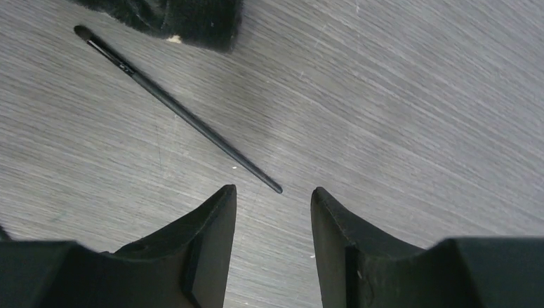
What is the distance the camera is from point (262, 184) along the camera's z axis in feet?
0.736

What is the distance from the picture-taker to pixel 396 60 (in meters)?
0.212

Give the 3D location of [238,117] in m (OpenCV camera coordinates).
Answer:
(-0.023, -0.025, 0.208)

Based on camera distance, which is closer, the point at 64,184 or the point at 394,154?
the point at 64,184

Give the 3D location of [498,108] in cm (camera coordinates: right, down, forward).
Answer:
(18.0, -3.6, 23.5)

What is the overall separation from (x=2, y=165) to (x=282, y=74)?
189mm

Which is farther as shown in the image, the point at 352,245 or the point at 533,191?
the point at 533,191

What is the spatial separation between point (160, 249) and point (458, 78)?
0.238 metres

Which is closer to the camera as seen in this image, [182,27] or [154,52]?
[182,27]

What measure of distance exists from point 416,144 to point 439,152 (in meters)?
0.022

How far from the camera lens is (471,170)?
248 mm

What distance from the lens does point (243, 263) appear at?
0.790 ft

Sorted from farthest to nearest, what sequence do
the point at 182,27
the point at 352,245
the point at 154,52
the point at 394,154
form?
the point at 394,154 → the point at 154,52 → the point at 182,27 → the point at 352,245

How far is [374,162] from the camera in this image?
0.763 feet

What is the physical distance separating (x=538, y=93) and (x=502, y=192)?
0.086 meters

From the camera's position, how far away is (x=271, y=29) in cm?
19.5

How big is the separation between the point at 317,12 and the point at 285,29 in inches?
0.94

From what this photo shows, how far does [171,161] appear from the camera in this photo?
0.210m

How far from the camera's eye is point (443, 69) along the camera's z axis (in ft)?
0.720

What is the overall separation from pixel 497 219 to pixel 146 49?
0.317 metres

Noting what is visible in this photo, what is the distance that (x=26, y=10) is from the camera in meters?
0.173

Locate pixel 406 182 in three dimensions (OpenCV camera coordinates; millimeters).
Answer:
(109, 23, 242)

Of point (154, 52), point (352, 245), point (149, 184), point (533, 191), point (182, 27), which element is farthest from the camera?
point (533, 191)
